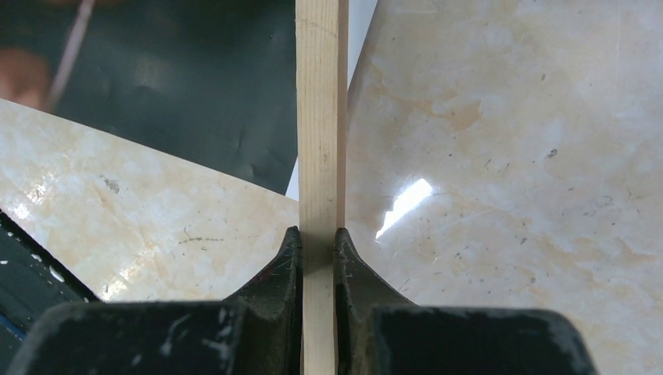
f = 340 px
In this image, the depth of the surface at x=425, y=266 is roughly 0.223 m.
Of the surface at x=195, y=289 and the surface at x=633, y=169, the more distant from the viewpoint is the surface at x=195, y=289.
The z-distance from the camera to the surface at x=175, y=35 is 0.195 m.
The surface at x=537, y=31 sits 0.183 m from the camera.
